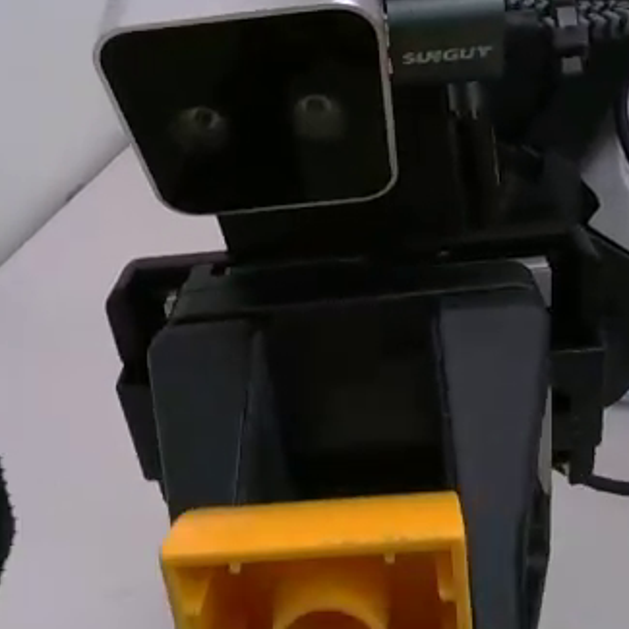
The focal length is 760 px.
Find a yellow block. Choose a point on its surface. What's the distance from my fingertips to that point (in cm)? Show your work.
Where the fingertips would meet: pixel (368, 486), depth ≈ 9.5 cm
Yellow block: pixel (337, 583), depth ≈ 9.1 cm
Ahead = object depth − fingertip depth = 9.1 − 9.5 = -0.4 cm
Right of the fingertips ≈ -0.4 cm
Down from the fingertips ≈ 1.1 cm
Distance = √(ahead² + right² + down²) = √((-0.4)² + (-0.4)² + 1.1²) = 1.2 cm
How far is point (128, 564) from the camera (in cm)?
37.0
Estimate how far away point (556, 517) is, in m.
0.416
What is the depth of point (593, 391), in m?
0.164
